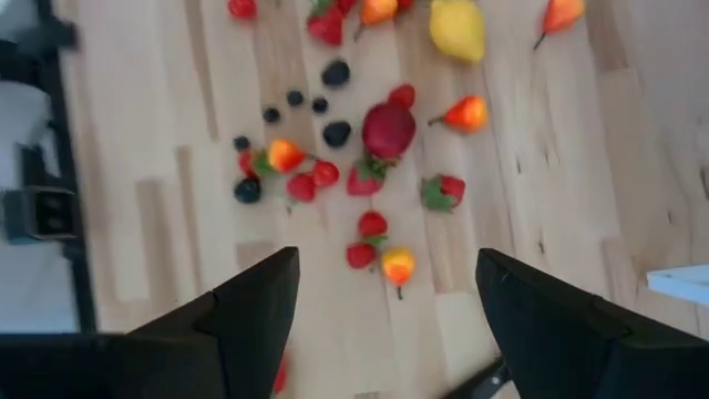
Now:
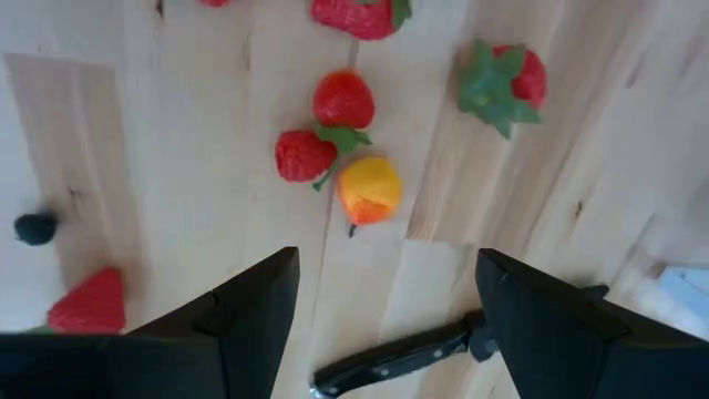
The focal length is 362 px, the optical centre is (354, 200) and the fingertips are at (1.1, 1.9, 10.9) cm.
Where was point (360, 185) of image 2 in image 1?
[390, 259]
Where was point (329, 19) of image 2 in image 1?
[355, 191]
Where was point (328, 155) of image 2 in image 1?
[371, 251]
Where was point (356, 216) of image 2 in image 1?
[393, 278]
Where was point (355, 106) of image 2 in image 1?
[376, 223]
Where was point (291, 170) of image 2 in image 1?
[356, 263]
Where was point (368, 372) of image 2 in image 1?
out of view
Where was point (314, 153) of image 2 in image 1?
[363, 250]
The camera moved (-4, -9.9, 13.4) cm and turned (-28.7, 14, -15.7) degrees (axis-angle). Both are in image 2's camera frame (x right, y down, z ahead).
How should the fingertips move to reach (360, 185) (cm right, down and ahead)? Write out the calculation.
Match in image 1: (390, 259)
Lens distortion: small
With the camera's turn undone = (390, 259) rotated by (28.7, -14, 15.7) degrees = (308, 69)
Shift in y = 69 − 185 = -116 px
Pixels from centre = 69 − 200 = -131 px
Depth = (focal length × move down − pixels from centre × move ahead) ÷ shift = (362 × (-9.9) − (-131) × 13.4) ÷ (-116) = (-3583.8 − (-1755.4)) ÷ (-116) = -1828.4 ÷ (-116) = 15.8 cm
Right of the camera = (x − centre x) × depth ÷ focal length = (360 − 354) × 15.8 ÷ 362 = 0.3 cm
Down from the camera = (y − centre y) × depth ÷ focal length = (185 − 200) × 15.8 ÷ 362 = -0.7 cm
From the fingertips = (right, down, depth) − fingertips = (0.3, -0.7, 15.8) − (1.1, 1.9, 10.9) = (-0.8, -2.6, 4.9) cm
If I closed now, would that point be between the fingertips? no
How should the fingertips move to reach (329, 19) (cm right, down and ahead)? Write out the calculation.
Match in image 1: (355, 191)
Lens distortion: small
With the camera's turn undone = (355, 191) rotated by (28.7, -14, 15.7) degrees = (288, -25)
Shift in y = -25 − 19 = -44 px
Pixels from centre = -25 − 200 = -225 px
Depth = (focal length × move down − pixels from centre × move ahead) ÷ shift = (362 × (-9.9) − (-225) × 13.4) ÷ (-44) = (-3583.8 − (-3015)) ÷ (-44) = -568.8 ÷ (-44) = 12.9 cm
Right of the camera = (x − centre x) × depth ÷ focal length = (329 − 354) × 12.9 ÷ 362 = -0.9 cm
Down from the camera = (y − centre y) × depth ÷ focal length = (19 − 200) × 12.9 ÷ 362 = -6.5 cm
From the fingertips = (right, down, depth) − fingertips = (-0.9, -6.5, 12.9) − (1.1, 1.9, 10.9) = (-2.0, -8.4, 2.0) cm
If I closed now, would that point be between the fingertips? no
